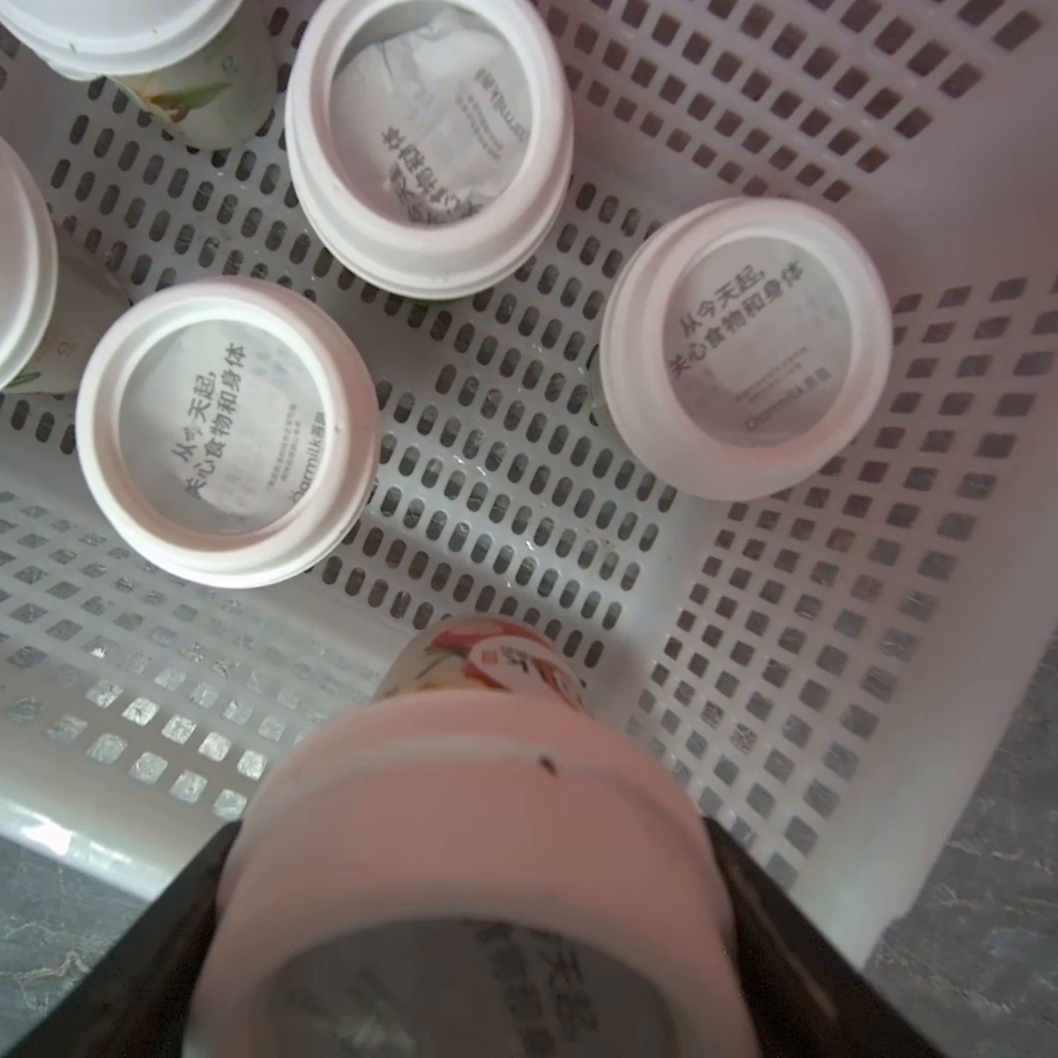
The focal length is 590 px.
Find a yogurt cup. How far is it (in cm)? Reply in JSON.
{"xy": [228, 406], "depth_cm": 15.1}
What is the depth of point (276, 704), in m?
0.18
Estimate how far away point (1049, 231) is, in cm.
15.2
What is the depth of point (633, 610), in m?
0.23
